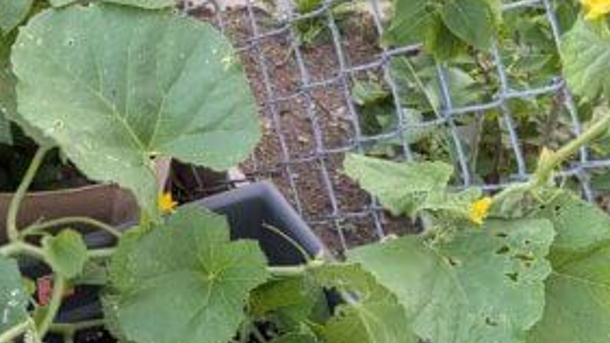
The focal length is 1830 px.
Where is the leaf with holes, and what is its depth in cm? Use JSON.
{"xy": [467, 285], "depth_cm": 110.3}
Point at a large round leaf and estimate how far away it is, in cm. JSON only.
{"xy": [133, 92], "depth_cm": 119.7}
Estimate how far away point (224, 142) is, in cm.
118.0
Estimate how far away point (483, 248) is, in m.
1.11
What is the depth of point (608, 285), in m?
1.14
